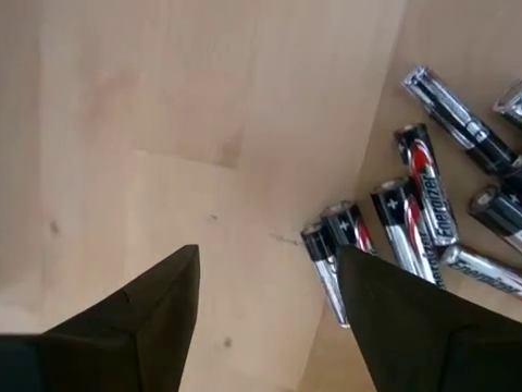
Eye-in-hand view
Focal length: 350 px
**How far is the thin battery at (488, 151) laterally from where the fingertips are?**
6.8 centimetres right.

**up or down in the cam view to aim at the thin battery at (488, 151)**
Up.

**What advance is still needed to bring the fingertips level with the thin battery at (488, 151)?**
About 1.3 centimetres.

